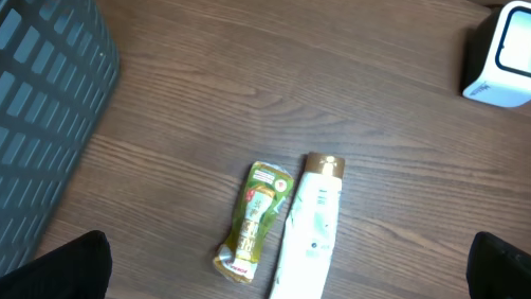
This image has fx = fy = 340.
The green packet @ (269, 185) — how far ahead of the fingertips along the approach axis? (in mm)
259
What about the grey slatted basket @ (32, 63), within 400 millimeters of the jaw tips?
Yes.
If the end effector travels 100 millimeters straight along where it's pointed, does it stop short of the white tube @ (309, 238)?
Yes.
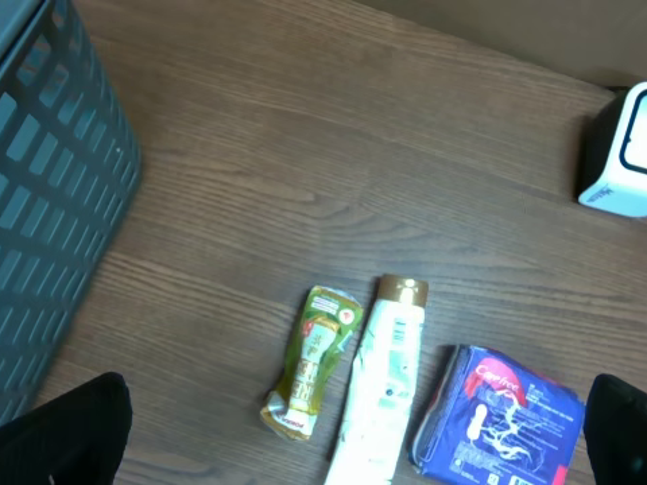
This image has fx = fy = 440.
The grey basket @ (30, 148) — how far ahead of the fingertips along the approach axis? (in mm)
179
